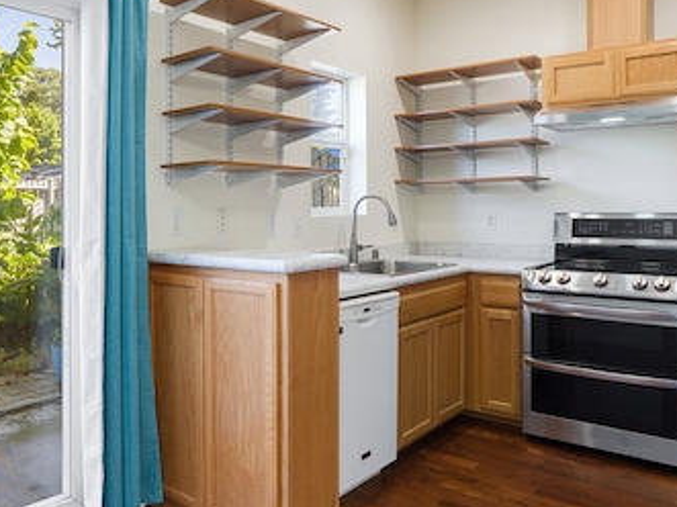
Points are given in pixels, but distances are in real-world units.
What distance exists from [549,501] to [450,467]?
49cm

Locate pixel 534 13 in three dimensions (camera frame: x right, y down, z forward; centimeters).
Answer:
(125, -158, 424)

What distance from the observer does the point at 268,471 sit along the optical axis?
2268mm

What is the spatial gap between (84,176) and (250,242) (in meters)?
1.15

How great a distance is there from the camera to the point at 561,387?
3608 mm

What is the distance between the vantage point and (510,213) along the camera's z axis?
442 cm

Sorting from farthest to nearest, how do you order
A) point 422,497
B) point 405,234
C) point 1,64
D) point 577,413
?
point 405,234
point 577,413
point 422,497
point 1,64

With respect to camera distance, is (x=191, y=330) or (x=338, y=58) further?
(x=338, y=58)

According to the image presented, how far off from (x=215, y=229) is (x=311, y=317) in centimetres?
98

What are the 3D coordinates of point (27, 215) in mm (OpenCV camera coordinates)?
(-1223, -148, 2332)

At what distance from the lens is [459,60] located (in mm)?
4540

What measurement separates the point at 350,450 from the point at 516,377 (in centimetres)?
141

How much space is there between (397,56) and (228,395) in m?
2.98

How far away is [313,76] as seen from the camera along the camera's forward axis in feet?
10.4

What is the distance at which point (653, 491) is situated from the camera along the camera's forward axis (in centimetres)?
315

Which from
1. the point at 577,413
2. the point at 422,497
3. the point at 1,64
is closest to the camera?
the point at 1,64

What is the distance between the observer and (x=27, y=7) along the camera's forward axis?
2.24 metres

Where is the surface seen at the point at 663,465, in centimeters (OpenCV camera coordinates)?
(154, 101, 341)

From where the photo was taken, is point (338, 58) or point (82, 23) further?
point (338, 58)

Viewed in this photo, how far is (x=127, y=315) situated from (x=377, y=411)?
1.23 meters

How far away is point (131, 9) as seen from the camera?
7.56 ft

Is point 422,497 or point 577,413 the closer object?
point 422,497

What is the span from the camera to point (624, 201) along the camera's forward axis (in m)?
4.05
